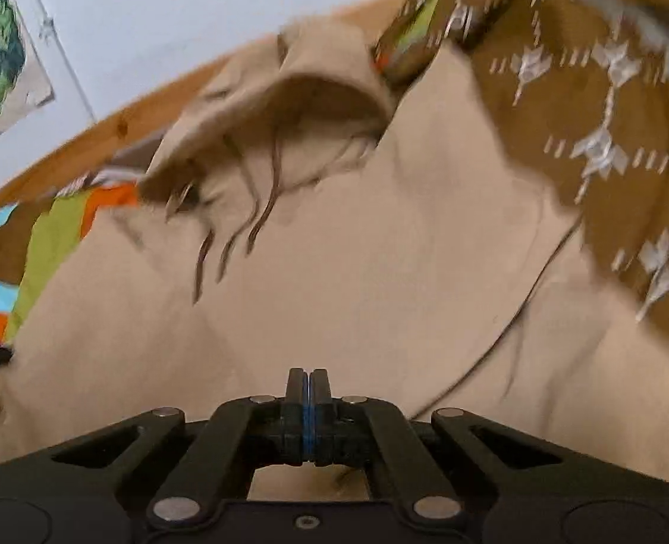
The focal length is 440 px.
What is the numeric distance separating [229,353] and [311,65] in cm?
21.9

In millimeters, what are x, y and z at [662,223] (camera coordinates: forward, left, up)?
(187, -174, 25)

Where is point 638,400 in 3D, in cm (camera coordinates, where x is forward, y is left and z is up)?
(11.8, -10.2, -4.2)

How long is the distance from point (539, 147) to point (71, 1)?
2.288 feet

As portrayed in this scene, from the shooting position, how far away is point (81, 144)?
1.915 feet

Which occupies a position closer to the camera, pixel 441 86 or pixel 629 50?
pixel 629 50

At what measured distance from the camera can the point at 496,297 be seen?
208 mm

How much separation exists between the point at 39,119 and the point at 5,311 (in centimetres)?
38.0

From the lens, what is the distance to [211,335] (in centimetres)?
32.9

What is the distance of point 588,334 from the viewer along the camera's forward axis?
14.0 cm

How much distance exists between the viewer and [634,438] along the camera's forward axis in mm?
112

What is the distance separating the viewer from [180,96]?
1.773ft

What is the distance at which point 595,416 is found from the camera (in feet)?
0.405

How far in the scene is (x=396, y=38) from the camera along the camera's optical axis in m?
0.437

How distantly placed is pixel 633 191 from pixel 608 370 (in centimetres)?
14.1

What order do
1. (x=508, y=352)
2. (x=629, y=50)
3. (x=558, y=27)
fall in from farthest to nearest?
(x=558, y=27)
(x=629, y=50)
(x=508, y=352)

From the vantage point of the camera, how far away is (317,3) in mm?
522

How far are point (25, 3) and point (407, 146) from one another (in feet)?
2.294

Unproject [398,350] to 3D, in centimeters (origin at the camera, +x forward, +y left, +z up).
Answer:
(24.2, -3.6, -4.4)

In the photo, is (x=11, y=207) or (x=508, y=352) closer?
(x=508, y=352)

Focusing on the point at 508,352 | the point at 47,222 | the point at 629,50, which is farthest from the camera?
the point at 47,222

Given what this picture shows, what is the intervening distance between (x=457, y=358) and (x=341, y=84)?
24.5 cm
